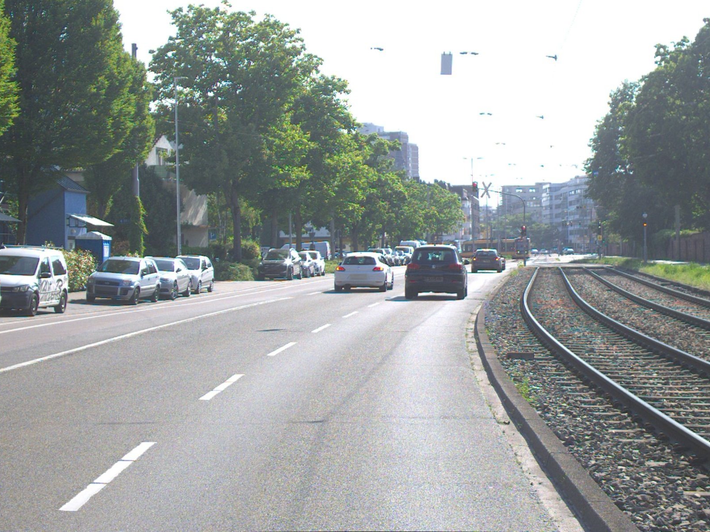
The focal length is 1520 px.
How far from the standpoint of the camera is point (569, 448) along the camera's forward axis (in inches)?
426

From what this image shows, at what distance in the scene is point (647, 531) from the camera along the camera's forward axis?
7842 millimetres

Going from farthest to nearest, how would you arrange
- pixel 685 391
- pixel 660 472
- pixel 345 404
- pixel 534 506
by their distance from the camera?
pixel 685 391
pixel 345 404
pixel 660 472
pixel 534 506

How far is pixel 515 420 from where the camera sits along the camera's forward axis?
1338cm

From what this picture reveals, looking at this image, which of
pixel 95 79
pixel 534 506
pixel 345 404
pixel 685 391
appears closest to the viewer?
pixel 534 506

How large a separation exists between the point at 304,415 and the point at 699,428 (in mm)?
3418

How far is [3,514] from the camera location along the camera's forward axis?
852 centimetres

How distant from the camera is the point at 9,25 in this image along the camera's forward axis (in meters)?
45.2

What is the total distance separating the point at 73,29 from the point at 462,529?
4772 cm

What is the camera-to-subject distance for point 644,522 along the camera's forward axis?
8281 millimetres

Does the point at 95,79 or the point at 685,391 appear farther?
the point at 95,79

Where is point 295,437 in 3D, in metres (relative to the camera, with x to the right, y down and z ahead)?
(-0.46, 1.34, 11.92)

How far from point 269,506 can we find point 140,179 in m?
69.2

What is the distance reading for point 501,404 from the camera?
1461 centimetres

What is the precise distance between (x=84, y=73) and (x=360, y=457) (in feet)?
147

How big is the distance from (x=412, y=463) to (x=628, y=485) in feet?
5.78

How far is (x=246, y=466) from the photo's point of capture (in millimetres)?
10488

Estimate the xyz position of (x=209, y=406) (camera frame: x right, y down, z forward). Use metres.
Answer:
(-1.36, 1.30, 14.19)

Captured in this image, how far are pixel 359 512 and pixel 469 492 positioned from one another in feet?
3.20

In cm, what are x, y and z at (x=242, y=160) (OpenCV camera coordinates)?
(-589, -550, 7947)

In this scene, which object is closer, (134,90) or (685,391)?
(685,391)

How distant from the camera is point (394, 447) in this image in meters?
11.3

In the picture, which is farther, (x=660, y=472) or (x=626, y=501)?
(x=660, y=472)
